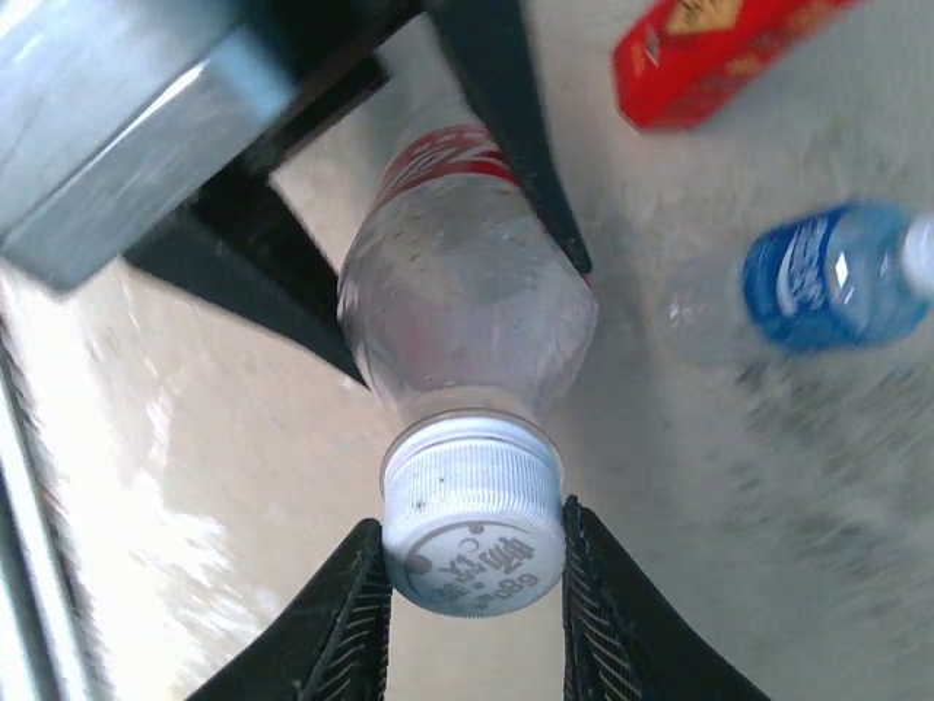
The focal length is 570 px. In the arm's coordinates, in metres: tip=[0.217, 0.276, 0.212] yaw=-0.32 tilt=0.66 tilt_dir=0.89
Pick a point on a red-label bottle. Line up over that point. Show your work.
Red-label bottle: at (467, 292)
Spot straight below the gripper: (476, 542)
Offset right in the picture ≈ 0.005 m
Offset up in the picture ≈ 0.048 m
Picture right, in the arm's axes = (cos(yaw), sin(yaw)) = (cos(-0.32), sin(-0.32)) = (0.949, -0.315)
Picture up, in the arm's axes = (-sin(yaw), cos(yaw)) = (0.315, 0.949)
Move = offset right * picture right + offset up * picture up = 0.005 * (0.949, -0.315) + 0.048 * (0.315, 0.949) = (0.020, 0.044) m
Goal = tip + move = (0.217, 0.276) + (0.020, 0.044) = (0.237, 0.320) m
Length of the move = sqrt(0.020^2 + 0.044^2) = 0.048 m
Lined up before the move (within 0.02 m)? 0.048 >= 0.02, so no
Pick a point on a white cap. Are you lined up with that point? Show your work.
White cap: at (472, 511)
Spot straight below the gripper: (476, 542)
Offset right in the picture ≈ -0.003 m
Offset up in the picture ≈ 0.007 m
Picture right, in the arm's axes = (cos(yaw), sin(yaw)) = (cos(-0.32), sin(-0.32)) = (0.949, -0.315)
Picture up, in the arm's axes = (-sin(yaw), cos(yaw)) = (0.315, 0.949)
Move = offset right * picture right + offset up * picture up = -0.003 * (0.949, -0.315) + 0.007 * (0.315, 0.949) = (-0.001, 0.008) m
Goal = tip + move = (0.217, 0.276) + (-0.001, 0.008) = (0.216, 0.284) m
Length of the move = sqrt((-0.001)^2 + 0.008^2) = 0.008 m
Lined up (within 0.02 m)? 0.008 < 0.02, so yes
